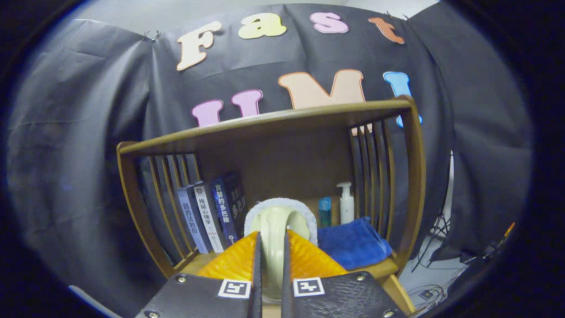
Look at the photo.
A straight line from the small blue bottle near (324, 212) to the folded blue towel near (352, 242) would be 146 millimeters long.
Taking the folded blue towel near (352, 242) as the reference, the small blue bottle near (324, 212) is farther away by 129 millimeters.
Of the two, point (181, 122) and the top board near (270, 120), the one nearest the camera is the top board near (270, 120).
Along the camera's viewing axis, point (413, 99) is 224 millimeters out.
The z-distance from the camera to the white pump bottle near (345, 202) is 503 millimeters.
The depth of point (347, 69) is 634 millimeters.
